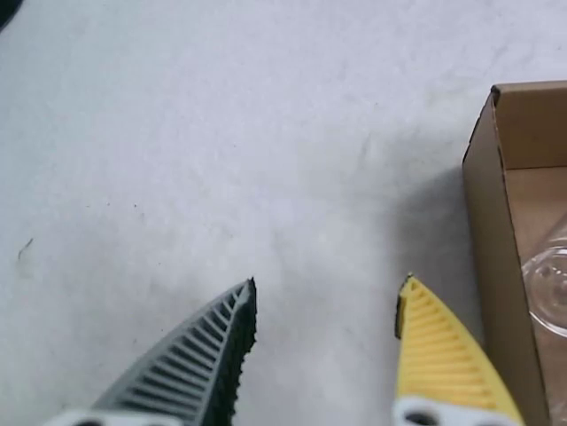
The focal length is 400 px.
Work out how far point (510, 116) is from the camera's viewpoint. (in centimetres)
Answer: 16.3 cm
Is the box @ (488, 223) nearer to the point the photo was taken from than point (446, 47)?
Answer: yep
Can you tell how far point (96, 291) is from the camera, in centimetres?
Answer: 19.8 cm
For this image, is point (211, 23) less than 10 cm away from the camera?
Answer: nope
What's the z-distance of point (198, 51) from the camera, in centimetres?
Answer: 27.0 cm
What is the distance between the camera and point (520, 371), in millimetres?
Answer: 125 mm
